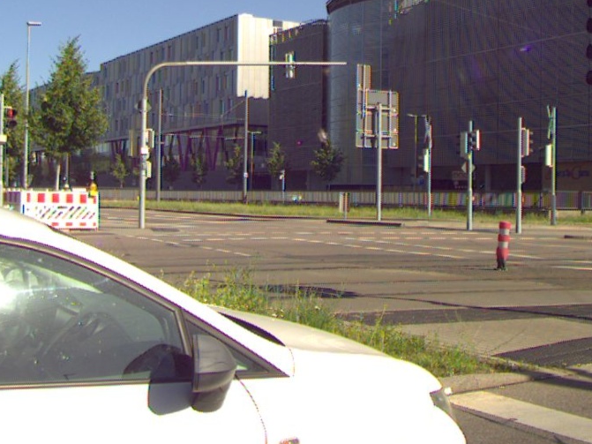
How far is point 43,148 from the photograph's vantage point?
1376 inches

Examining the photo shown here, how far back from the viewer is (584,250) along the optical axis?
19594 millimetres

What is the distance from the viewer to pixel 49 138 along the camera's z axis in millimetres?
34744

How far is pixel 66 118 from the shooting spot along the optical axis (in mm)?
35045

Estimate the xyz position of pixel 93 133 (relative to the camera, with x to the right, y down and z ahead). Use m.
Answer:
(-8.47, -3.52, 35.28)

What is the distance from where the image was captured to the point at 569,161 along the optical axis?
80478mm

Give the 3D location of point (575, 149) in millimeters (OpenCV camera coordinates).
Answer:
(24514, -6285, 79087)

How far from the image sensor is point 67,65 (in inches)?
1387

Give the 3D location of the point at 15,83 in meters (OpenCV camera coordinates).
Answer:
(-14.53, -6.88, 43.54)

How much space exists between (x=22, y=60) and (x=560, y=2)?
56071 millimetres

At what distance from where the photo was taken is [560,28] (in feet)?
263

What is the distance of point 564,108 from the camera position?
80.3 m

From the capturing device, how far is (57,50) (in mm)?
35330

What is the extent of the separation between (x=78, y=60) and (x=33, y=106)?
2.75 meters
